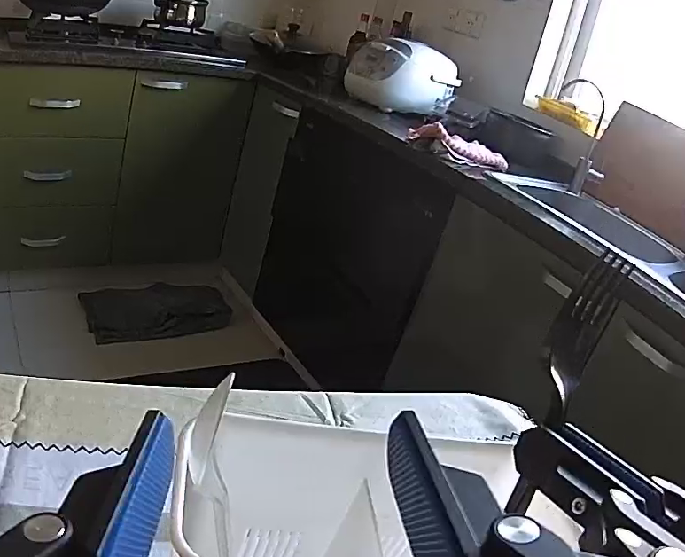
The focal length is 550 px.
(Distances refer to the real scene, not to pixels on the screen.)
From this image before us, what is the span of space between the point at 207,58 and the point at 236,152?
335 millimetres

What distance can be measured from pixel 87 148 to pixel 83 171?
0.242 ft

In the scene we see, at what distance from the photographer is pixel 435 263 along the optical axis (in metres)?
1.132

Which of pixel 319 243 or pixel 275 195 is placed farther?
pixel 275 195

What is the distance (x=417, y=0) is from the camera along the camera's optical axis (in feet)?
5.875

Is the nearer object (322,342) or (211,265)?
(322,342)

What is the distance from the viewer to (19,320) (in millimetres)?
1449

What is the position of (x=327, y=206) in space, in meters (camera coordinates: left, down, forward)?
(0.038, -0.187, 1.404)

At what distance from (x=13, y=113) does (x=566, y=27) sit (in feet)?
5.450

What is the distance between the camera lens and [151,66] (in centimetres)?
142.9

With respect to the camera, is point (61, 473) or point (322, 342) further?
point (322, 342)

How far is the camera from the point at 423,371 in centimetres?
118.4

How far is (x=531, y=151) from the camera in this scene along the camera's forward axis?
1.409 metres

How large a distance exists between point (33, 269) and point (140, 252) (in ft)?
1.222

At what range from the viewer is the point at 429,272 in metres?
1.148

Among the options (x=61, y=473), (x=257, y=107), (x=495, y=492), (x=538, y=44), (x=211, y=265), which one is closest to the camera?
(x=495, y=492)

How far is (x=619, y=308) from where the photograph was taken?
31.90 inches

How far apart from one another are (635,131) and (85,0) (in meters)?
1.612

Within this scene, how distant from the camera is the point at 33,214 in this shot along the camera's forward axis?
145.2cm

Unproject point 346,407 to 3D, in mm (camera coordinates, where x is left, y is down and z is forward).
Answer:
(-4, 108, 450)

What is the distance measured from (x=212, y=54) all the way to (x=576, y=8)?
3.877 ft

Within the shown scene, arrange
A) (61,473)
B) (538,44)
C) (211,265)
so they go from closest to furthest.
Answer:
(61,473)
(538,44)
(211,265)

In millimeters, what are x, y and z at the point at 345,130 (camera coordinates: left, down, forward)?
(-11, -366, 1324)
